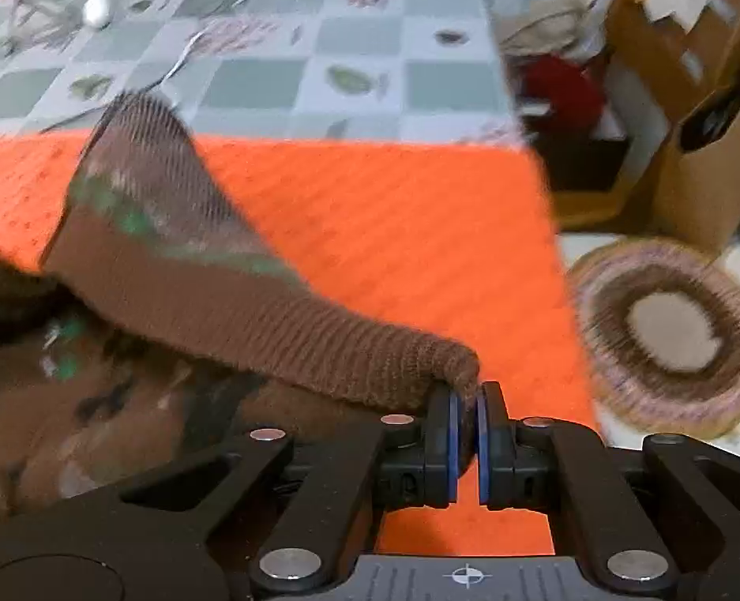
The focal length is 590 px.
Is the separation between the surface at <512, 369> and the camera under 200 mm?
no
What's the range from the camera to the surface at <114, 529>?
64 mm
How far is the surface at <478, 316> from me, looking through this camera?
373 mm
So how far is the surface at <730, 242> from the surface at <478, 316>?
711 mm
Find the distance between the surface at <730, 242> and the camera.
844 mm
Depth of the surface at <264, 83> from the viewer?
548 mm
